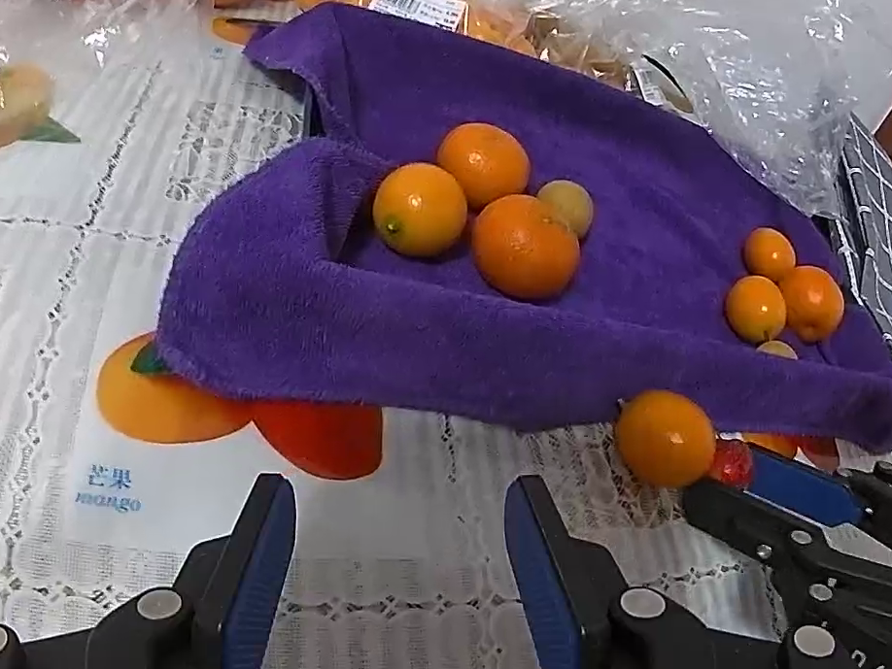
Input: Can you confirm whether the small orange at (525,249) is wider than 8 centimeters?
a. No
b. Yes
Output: a. No
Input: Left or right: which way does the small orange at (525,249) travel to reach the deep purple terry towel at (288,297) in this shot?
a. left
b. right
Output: a. left
